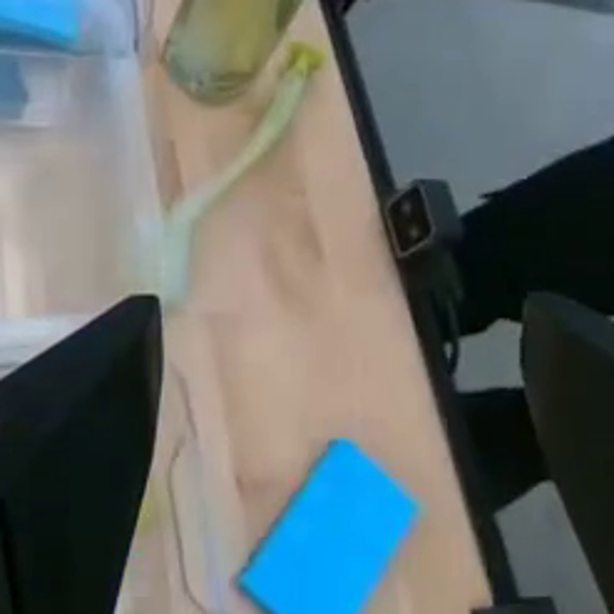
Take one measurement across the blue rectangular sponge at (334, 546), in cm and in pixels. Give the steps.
True size: about 6.7 cm
Opposite edges: (286, 512), (381, 579)
Size in pixels = sqrt((381 - 286)^2 + (579 - 512)^2) = 116 px
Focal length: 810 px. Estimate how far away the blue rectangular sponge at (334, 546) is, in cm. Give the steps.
Depth = focal length * true size / size in pixels = 810 * 6.7 / 116 = 46.8 cm
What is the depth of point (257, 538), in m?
0.454
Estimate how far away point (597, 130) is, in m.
2.119
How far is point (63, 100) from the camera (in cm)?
54.2
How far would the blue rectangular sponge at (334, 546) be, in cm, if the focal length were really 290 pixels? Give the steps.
Depth = focal length * true size / size in pixels = 290 * 6.7 / 116 = 16.8 cm
